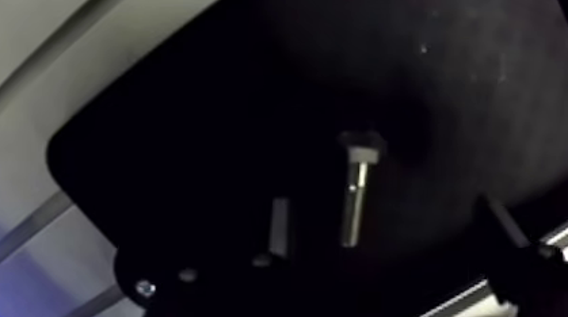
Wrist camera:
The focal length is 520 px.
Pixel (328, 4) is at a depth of 17.1 centimetres.
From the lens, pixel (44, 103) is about 19.0 centimetres away.
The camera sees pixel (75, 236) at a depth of 21.6 centimetres.
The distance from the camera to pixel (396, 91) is 18.3 centimetres.
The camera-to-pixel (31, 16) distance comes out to 17.6 centimetres.
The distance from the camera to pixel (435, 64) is 17.9 centimetres.
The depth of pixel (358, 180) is 18.6 centimetres.
